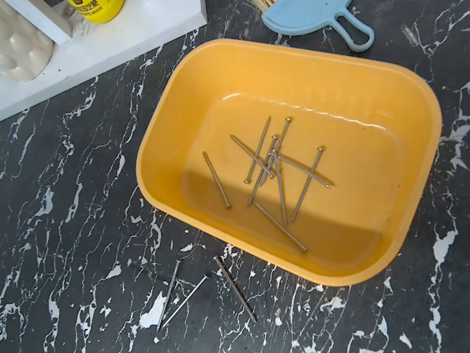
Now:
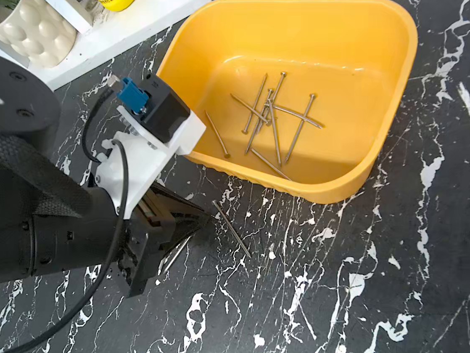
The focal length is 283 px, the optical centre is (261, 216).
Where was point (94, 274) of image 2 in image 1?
[86, 325]
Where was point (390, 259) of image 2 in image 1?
[402, 337]
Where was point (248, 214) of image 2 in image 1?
[252, 273]
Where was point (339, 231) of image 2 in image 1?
[349, 301]
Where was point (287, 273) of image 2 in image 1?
[294, 342]
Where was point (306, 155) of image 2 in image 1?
[315, 216]
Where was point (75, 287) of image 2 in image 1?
[66, 338]
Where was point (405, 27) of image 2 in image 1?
[428, 106]
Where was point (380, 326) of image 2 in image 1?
out of view
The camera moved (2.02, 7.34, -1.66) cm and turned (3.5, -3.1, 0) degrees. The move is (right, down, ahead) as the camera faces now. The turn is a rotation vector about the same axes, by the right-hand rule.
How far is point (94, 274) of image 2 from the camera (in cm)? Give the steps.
Match in image 1: (86, 325)
Lens distortion: small, but non-square pixels can throw off triangulation
Depth ≈ 35.7 cm
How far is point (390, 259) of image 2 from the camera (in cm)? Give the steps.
Match in image 1: (402, 337)
Lens distortion: small, but non-square pixels can throw off triangulation
Depth ≈ 23.8 cm
